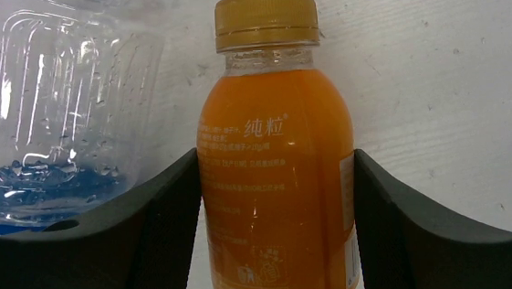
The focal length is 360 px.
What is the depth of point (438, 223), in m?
0.074
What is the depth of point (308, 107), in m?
0.120
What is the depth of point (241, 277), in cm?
12.0
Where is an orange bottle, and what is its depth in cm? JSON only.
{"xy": [276, 144], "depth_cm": 11.4}
